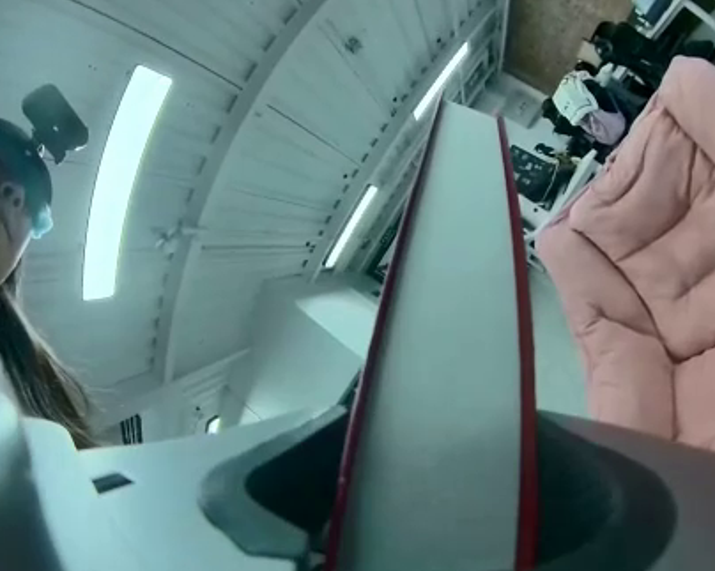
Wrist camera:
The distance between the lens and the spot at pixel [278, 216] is 2.80 meters.
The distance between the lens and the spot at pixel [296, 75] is 1.79 meters.
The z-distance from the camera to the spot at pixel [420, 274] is 0.09 meters.
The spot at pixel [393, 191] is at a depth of 4.24 meters.
